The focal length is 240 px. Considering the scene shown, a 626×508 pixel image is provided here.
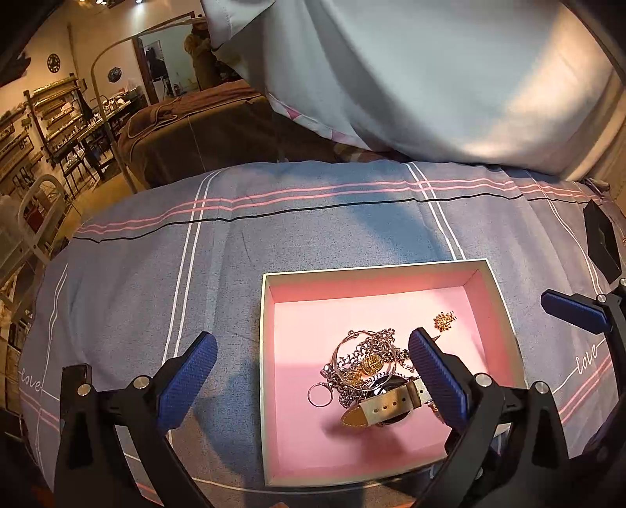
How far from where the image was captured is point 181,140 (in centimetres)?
78.1

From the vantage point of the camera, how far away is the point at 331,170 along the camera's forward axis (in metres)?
0.326

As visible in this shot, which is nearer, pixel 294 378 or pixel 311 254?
pixel 294 378

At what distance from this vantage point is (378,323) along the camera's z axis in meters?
0.202

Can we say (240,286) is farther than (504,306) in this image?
Yes

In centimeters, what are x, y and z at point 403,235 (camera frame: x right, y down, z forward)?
(10.2, -3.1, 25.5)

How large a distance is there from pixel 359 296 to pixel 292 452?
0.487 ft

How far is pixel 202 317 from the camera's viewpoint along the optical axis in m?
0.214

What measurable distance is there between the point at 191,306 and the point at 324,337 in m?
0.137

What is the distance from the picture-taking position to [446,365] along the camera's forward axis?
0.251 ft

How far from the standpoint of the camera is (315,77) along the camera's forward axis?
0.306m

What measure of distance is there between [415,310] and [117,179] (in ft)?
10.018

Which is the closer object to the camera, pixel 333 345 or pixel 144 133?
pixel 333 345

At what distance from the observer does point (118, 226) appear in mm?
298

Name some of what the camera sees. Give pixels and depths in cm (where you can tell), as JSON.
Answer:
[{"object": "large white pillow", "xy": [430, 78], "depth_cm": 24.5}, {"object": "grey striped bedspread", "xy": [313, 227], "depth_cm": 26.8}, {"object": "gold flower charm", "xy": [444, 321], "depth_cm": 19.8}, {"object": "cream strap", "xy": [387, 406], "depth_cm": 11.7}, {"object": "small black box", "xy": [601, 242]}, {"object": "pink-lined box", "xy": [270, 375]}]

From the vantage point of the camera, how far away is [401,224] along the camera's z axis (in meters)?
0.263

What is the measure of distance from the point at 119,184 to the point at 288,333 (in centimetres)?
276.7

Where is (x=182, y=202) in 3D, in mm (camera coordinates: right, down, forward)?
(-187, -87, 301)
